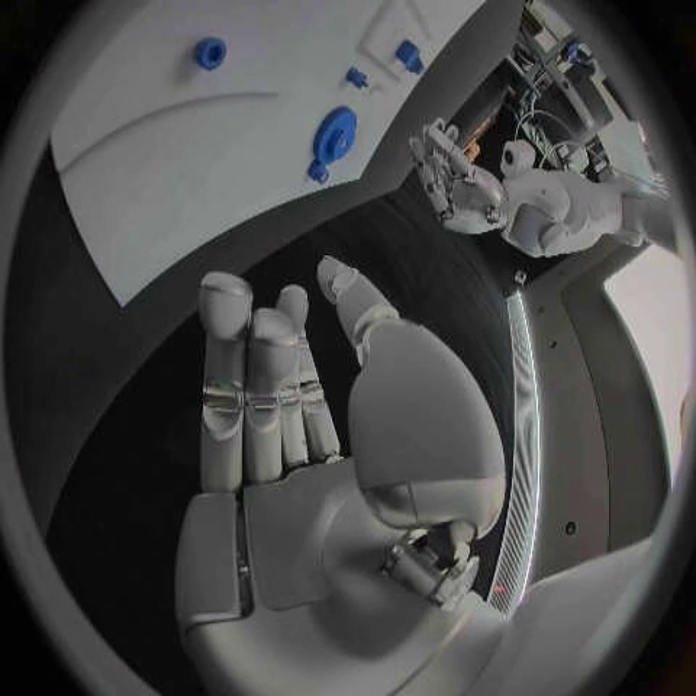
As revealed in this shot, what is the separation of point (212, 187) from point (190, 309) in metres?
0.129

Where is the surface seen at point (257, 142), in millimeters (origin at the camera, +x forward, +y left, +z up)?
(115, 67, 131)

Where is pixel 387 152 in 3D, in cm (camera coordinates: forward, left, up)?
(33.7, -10.0, 33.7)

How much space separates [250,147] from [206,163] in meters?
0.037

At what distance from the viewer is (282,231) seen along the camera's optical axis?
0.879 ft

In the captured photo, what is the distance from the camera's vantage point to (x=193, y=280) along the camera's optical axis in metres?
0.171

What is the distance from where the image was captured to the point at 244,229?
0.196 metres

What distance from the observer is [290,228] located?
282 mm

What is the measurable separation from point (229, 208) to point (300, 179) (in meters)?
0.096

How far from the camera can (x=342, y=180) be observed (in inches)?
11.07

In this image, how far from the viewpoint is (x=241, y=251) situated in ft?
0.710

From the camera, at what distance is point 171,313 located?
6.49 inches

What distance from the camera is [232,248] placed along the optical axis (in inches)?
7.87

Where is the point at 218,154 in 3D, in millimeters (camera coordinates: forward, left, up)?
(95, 86, 108)

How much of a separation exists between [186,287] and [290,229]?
177 mm

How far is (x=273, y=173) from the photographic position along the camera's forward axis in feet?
0.515
